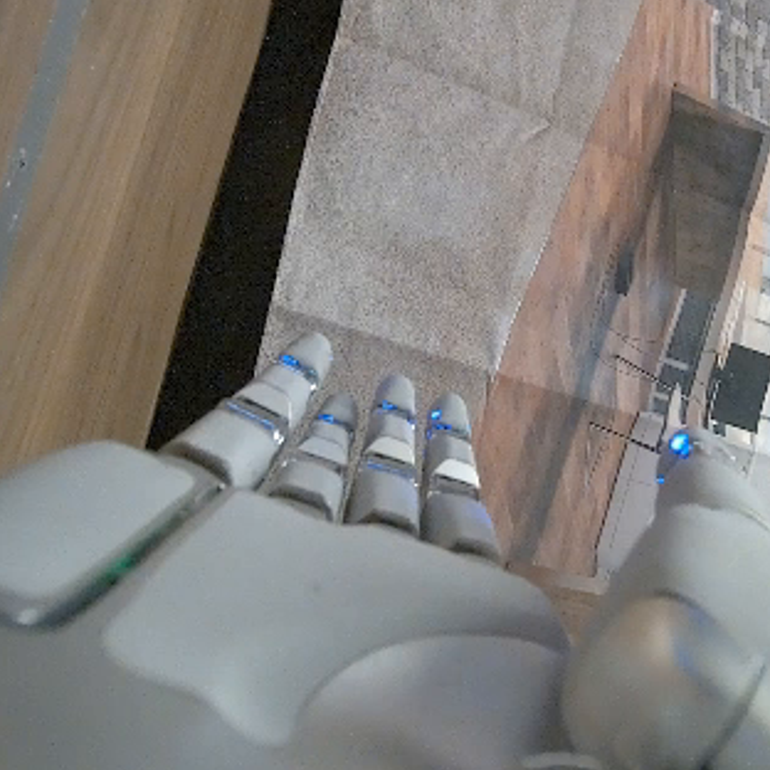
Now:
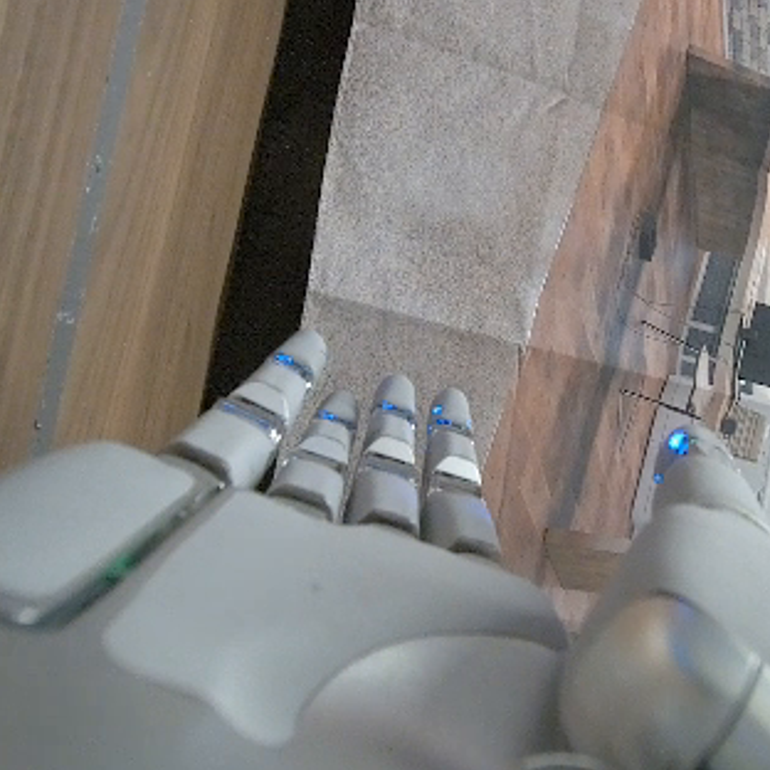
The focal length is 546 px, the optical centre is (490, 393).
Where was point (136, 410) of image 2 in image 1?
[67, 423]
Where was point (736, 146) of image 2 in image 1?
[718, 185]
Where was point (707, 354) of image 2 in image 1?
[679, 392]
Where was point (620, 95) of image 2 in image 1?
[603, 127]
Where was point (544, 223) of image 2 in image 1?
[520, 250]
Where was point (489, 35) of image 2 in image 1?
[474, 58]
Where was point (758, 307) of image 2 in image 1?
[734, 348]
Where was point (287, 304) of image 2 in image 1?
[249, 318]
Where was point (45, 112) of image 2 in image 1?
out of view
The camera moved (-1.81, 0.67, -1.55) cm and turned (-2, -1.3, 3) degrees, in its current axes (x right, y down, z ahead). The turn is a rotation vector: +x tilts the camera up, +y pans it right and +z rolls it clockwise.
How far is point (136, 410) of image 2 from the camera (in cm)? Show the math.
Match in image 1: (67, 423)
Lens distortion: small
Without the rotation = (67, 423) rotated by (2, 1.3, -3) degrees = (89, 425)
Parallax in x = 89 - 136 = -47 px
Pixels from centre = 89 - 490 = -401 px
Depth = (focal length · move right - pixels from centre · move ahead) / parallax = (546 · (-1.81) - (-401) · (-1.55)) / (-47) = (-988.26 - 621.55) / (-47) = -1609.81 / (-47) = 34.3 cm
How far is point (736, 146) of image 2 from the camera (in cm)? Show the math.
Match in image 1: (718, 185)
Lens distortion: small, but non-square pixels can throw off triangulation
Estimated depth ≈ 54.9 cm
